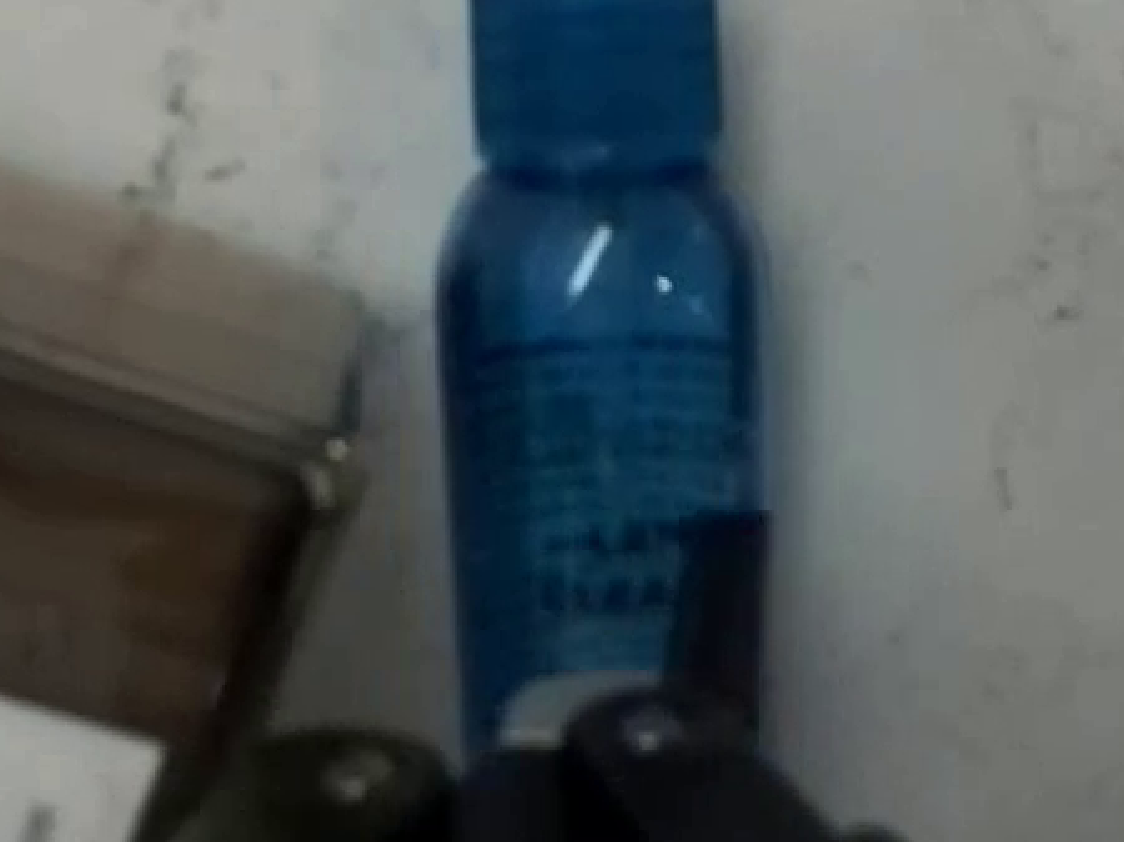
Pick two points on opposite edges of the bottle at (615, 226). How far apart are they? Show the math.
Actual size ≈ 2.7 cm
Edges: (448, 236), (740, 219)
Size in the image = √((740 − 448)² + (236 − 219)²) = 292 px
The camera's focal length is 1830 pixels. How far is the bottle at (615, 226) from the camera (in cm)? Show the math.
Distance from the camera = focal length × actual size / size in the image = 1830 × 2.7 / 292 = 16.9 cm
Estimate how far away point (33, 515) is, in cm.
11.6
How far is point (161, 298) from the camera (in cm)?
14.5
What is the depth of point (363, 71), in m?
0.181
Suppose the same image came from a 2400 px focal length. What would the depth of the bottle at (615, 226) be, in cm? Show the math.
Distance from the camera = focal length × actual size / size in the image = 2400 × 2.7 / 292 = 22.2 cm
